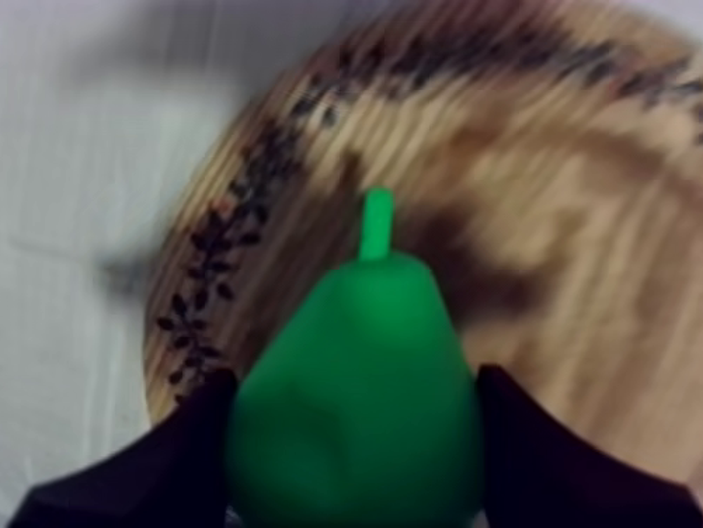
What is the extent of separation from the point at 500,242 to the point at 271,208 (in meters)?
0.083

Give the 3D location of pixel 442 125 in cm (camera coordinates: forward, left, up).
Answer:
(18.3, -3.1, 4.8)

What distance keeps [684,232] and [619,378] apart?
65 millimetres

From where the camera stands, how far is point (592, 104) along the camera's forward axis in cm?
17.6

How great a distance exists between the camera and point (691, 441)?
20.1 centimetres

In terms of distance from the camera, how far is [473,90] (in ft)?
0.586

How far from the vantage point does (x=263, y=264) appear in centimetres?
19.7

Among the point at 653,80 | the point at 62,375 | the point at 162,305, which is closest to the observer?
the point at 653,80

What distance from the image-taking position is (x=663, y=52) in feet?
0.544

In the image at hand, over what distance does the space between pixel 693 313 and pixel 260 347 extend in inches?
6.88

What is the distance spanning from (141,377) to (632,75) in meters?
0.229

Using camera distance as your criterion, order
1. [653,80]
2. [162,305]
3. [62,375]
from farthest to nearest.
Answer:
[62,375], [162,305], [653,80]

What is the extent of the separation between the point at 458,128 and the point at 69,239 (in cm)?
16.2

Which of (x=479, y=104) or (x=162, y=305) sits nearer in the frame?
(x=479, y=104)

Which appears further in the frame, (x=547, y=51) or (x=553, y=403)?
(x=553, y=403)

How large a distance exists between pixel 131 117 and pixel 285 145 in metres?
0.066

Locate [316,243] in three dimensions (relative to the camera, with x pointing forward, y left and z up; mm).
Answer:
(196, 13, 7)

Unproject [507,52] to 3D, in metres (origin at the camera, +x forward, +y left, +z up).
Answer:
(0.174, -0.053, 0.074)

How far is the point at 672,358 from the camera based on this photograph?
0.195m

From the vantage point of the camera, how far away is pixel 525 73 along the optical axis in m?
0.176

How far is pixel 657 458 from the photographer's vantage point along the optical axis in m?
0.205

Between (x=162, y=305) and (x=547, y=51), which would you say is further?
(x=162, y=305)

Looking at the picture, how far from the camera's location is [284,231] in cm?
19.4
